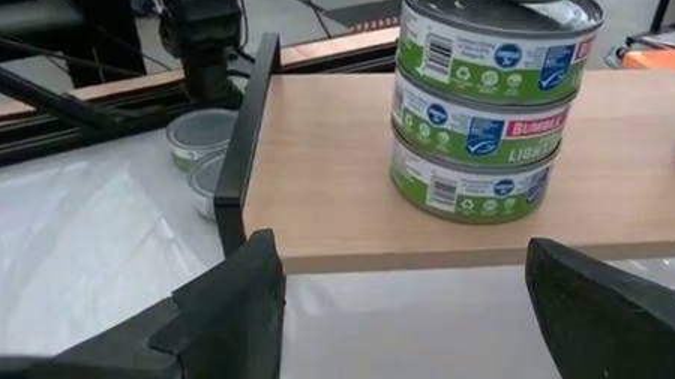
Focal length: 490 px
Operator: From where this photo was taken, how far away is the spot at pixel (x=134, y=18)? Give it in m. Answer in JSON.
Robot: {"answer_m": 0.846}
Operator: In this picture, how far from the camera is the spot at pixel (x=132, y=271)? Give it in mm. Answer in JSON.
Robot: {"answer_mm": 426}
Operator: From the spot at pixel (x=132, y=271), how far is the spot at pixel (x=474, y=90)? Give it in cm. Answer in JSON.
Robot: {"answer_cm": 34.6}
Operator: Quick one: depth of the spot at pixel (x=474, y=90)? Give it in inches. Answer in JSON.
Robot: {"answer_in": 7.6}
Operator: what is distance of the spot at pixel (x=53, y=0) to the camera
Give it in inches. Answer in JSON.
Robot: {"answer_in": 33.0}
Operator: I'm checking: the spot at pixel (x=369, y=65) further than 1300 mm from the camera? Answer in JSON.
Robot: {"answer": false}
